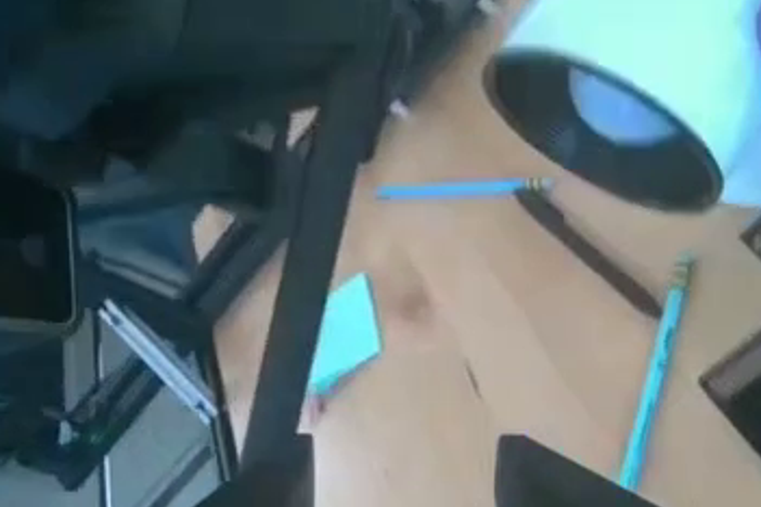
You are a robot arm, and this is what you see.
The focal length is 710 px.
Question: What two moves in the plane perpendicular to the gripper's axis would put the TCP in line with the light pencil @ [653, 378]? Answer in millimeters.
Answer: 139 millimeters to the right and 79 millimeters down

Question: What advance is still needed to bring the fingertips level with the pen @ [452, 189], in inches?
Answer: around 17.2 inches

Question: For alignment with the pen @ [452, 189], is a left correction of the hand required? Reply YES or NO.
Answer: NO

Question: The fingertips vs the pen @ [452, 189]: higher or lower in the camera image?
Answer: lower

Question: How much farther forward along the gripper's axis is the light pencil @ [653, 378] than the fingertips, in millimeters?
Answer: around 227 millimeters

